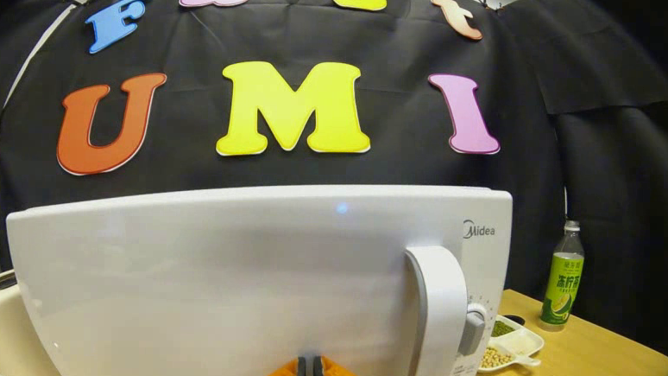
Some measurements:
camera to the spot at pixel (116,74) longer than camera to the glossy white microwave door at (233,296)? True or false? True.
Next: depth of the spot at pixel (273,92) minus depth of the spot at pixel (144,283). 498 millimetres.
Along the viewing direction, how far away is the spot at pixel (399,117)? 658 millimetres.
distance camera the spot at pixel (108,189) 467 millimetres.
